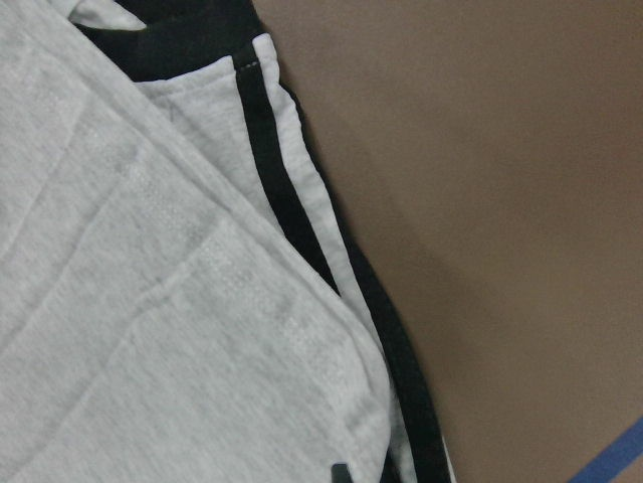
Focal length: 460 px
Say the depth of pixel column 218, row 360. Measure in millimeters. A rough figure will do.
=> 184 mm.
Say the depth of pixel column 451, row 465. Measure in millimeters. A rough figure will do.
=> 181 mm.
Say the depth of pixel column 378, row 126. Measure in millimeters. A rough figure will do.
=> 178 mm.
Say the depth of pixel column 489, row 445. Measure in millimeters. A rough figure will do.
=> 180 mm.
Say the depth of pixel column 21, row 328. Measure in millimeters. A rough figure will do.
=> 199 mm.
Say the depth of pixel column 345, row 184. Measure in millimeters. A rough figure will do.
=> 180 mm.
